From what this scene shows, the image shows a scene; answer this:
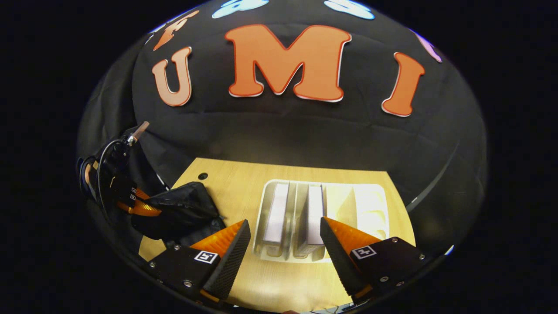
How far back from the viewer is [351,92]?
1.132 ft

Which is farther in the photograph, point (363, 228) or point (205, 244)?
point (363, 228)

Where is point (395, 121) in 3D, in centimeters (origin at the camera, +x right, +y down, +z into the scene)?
(45.0, -17.2, 38.5)

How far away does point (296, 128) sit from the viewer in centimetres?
49.1

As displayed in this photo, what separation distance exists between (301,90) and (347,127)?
228mm

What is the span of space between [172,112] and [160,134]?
0.243m

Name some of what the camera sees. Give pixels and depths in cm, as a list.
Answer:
- white bookshelf (371,209): 29.1 cm

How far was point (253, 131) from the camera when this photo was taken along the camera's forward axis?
0.528m

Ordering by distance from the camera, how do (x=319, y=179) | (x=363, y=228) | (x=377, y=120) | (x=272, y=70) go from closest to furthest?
(x=363, y=228)
(x=272, y=70)
(x=377, y=120)
(x=319, y=179)

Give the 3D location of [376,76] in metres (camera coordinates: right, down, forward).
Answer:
(0.299, -0.294, 0.274)

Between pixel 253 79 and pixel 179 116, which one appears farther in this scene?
pixel 179 116

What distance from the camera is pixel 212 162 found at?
2.298 feet

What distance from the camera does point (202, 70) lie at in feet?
1.049

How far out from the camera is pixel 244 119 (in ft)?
1.578

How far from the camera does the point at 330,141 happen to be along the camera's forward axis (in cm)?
52.3

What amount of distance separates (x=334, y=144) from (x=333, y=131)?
0.232 feet

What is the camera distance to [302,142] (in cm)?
54.6

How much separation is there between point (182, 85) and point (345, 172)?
2.765ft
